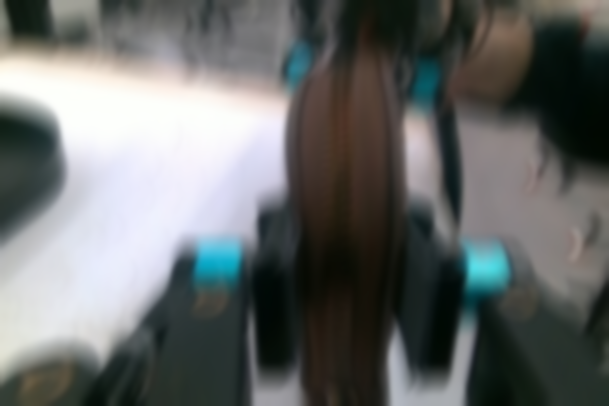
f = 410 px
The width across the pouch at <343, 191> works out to 0.023 m.
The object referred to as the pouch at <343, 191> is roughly 0.083 m long.
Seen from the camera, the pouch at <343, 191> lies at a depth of 0.088 m.
